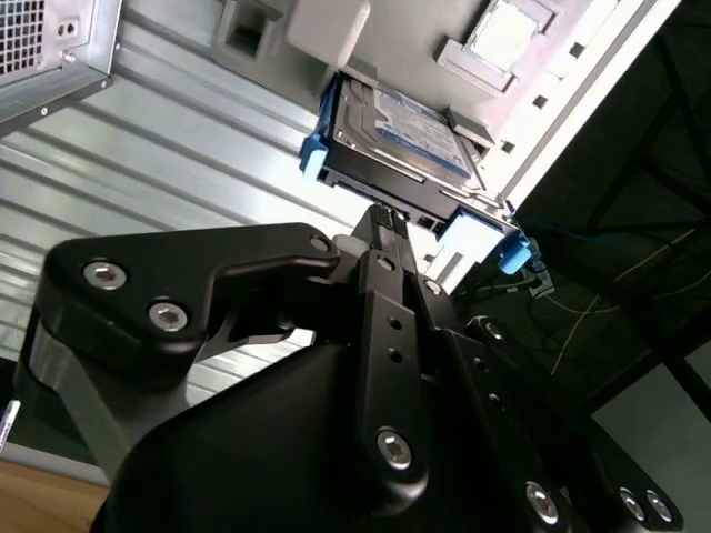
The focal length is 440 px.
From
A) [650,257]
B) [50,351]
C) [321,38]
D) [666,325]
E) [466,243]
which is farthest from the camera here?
[666,325]

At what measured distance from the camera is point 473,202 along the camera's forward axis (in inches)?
8.38

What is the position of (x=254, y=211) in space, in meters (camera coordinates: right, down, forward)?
(-0.088, -0.047, 0.388)

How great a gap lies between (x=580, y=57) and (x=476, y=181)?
0.163 metres

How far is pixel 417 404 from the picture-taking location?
76 millimetres

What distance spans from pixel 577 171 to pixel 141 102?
1.187 m

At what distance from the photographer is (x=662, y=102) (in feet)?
3.626

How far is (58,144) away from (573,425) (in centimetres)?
41.4

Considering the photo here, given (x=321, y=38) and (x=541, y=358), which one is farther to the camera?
(x=541, y=358)

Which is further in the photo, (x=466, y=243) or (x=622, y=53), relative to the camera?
(x=622, y=53)

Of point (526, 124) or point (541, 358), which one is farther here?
point (541, 358)

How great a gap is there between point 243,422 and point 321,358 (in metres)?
0.024

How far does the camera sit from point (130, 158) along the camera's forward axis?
1.189ft

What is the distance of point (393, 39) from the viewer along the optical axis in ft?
0.991

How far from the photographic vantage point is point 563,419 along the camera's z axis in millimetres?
97

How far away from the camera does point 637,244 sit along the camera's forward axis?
133.2 centimetres

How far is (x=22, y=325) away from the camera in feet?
1.546

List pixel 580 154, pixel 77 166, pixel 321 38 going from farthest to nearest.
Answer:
pixel 580 154, pixel 77 166, pixel 321 38

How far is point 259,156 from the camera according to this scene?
359 millimetres

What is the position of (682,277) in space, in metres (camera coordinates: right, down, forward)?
(1.059, 0.041, 1.400)

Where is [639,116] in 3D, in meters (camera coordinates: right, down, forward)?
(0.739, -0.385, 1.126)

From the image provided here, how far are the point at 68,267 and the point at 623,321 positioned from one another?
174.0 cm

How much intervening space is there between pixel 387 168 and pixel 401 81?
150mm
